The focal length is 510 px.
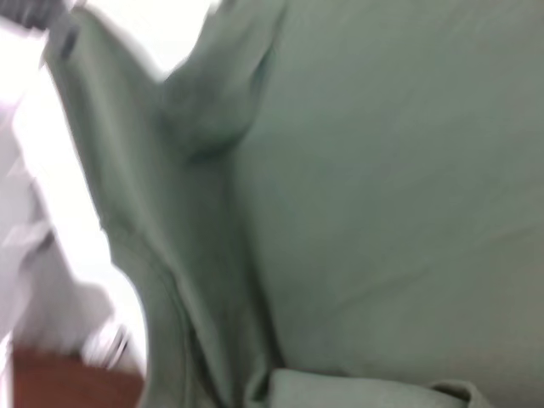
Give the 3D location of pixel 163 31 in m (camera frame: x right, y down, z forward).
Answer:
(-0.129, -0.196, 0.587)

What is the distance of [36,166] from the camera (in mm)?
662

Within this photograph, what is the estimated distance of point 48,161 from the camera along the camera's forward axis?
0.65 m

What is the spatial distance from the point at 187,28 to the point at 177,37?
0.64 inches

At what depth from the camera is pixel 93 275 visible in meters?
0.50

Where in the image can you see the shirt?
(382, 170)

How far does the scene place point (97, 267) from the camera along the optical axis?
19.61 inches

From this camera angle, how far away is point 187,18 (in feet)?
1.85

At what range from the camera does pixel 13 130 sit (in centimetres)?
75.4

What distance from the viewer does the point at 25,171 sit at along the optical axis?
2.209ft

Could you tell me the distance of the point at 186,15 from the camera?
0.57 m

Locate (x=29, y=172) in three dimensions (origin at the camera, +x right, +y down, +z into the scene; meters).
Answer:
(-0.319, -0.042, 0.669)
